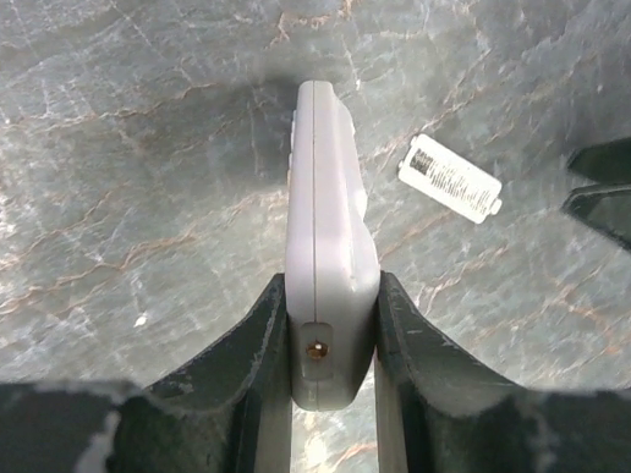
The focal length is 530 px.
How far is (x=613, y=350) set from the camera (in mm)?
359

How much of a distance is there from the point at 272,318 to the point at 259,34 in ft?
0.47

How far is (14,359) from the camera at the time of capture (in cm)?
21.3

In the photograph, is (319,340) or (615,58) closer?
(319,340)

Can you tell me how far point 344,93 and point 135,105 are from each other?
3.44 inches

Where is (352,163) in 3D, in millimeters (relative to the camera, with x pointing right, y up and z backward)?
(11, 21, -149)

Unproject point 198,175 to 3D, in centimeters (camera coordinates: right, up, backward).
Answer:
(-4.8, 2.5, -21.8)

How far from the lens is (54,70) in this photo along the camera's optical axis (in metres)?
0.19

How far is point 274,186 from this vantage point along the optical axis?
0.23m

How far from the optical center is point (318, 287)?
0.363 ft

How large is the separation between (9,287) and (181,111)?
93 millimetres

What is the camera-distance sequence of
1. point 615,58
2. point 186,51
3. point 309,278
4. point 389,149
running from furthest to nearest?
point 615,58 > point 389,149 > point 186,51 > point 309,278

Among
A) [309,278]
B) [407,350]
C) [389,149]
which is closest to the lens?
[407,350]

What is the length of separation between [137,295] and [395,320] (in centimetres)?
14.9

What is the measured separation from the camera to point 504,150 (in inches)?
10.77

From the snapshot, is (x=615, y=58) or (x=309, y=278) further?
(x=615, y=58)

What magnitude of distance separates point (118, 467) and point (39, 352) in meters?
0.20

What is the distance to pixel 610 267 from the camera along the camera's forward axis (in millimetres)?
334

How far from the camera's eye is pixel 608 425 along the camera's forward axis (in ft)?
0.11

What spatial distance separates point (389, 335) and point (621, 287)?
0.31m

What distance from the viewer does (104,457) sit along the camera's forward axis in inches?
1.43

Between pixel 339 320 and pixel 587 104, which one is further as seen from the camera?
pixel 587 104

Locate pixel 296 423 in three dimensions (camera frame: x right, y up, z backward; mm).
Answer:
(-9, -96, -274)
